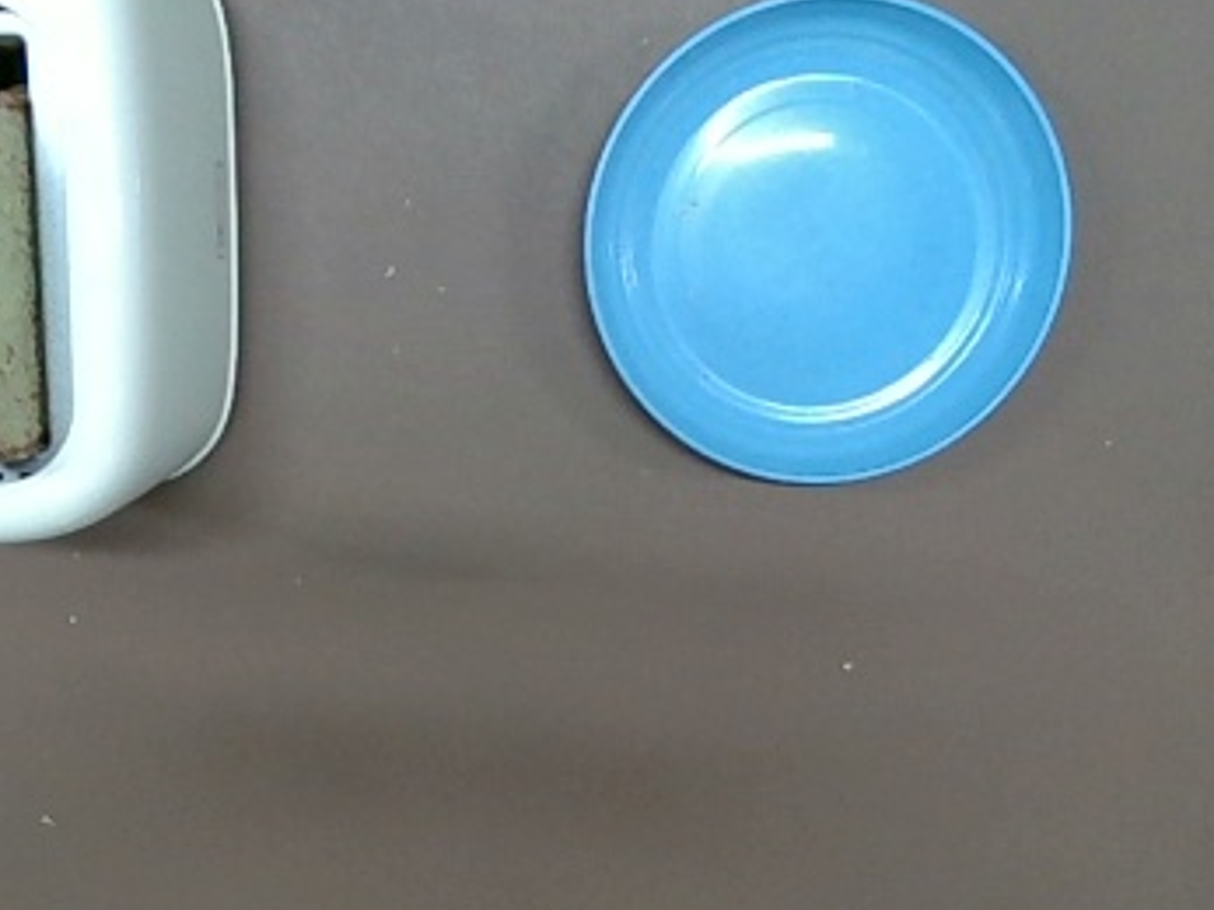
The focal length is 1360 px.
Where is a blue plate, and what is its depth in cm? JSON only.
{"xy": [834, 187], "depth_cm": 56.3}
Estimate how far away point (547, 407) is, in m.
0.594
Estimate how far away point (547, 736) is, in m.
0.626
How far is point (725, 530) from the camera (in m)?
0.603
